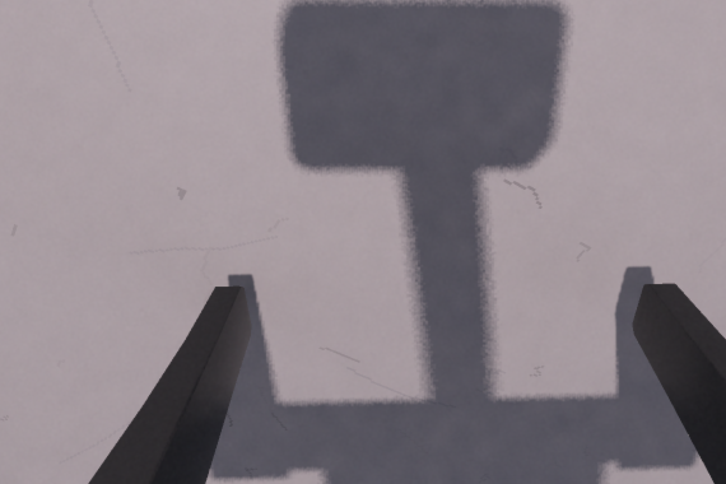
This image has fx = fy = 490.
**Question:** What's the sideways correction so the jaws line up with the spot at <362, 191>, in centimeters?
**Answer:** left by 1.7 centimeters

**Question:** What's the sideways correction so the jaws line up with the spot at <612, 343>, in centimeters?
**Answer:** right by 4.5 centimeters

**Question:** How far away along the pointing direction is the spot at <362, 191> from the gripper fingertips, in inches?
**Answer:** 0.3 inches

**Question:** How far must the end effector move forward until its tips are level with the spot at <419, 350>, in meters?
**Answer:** 0.007 meters

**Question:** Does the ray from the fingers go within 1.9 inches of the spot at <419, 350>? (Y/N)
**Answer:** Y

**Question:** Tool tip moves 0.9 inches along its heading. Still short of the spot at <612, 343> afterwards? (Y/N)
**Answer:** N

